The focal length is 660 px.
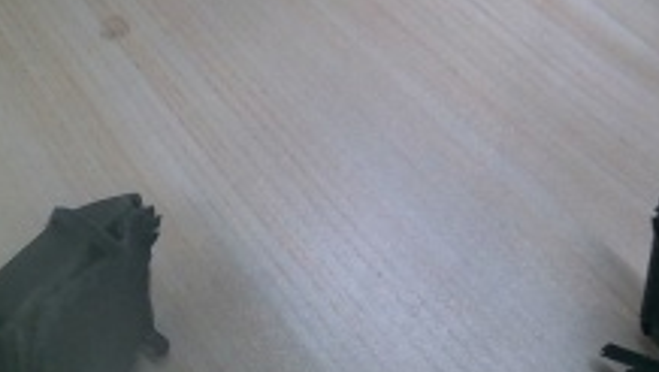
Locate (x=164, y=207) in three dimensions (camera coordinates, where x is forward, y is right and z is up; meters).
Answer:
(0.114, -0.028, -0.004)

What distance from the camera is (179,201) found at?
4.52 inches

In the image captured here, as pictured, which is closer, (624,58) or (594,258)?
(594,258)

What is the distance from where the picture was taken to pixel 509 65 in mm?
128

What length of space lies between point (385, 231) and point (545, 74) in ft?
0.152

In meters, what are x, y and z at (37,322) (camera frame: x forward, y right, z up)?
(0.063, -0.028, -0.013)

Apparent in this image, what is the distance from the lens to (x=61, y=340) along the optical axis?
0.220 feet

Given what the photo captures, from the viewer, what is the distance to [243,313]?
105 millimetres

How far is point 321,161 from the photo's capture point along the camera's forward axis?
118 millimetres

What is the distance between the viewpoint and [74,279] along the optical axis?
7.0 cm

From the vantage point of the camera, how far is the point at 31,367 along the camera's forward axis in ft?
0.204

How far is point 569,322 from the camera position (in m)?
0.102

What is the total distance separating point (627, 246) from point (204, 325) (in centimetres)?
7.1

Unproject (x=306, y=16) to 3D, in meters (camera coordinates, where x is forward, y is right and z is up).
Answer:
(0.136, -0.005, 0.035)

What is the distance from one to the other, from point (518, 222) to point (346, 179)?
0.030m

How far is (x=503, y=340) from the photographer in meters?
0.101

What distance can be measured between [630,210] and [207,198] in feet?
0.240

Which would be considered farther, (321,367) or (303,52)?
(303,52)

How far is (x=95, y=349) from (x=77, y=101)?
66mm
